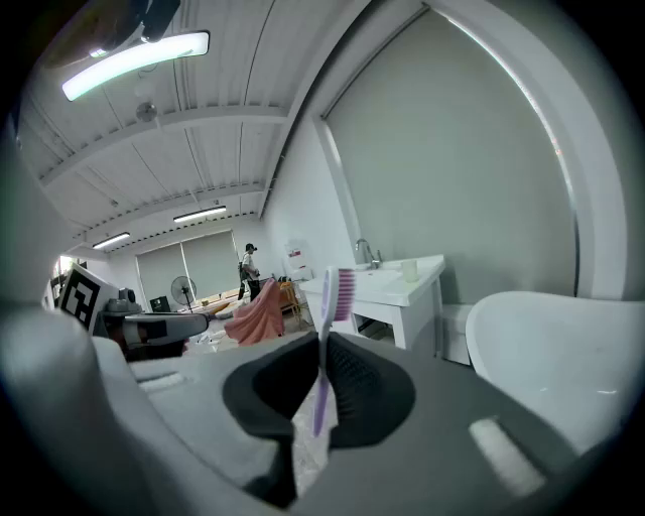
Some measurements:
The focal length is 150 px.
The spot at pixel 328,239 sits 1.69 metres from the camera.
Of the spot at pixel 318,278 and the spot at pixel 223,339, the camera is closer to the spot at pixel 318,278.
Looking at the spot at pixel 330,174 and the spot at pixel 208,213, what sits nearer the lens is the spot at pixel 330,174.
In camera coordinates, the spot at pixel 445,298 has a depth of 0.87 metres.
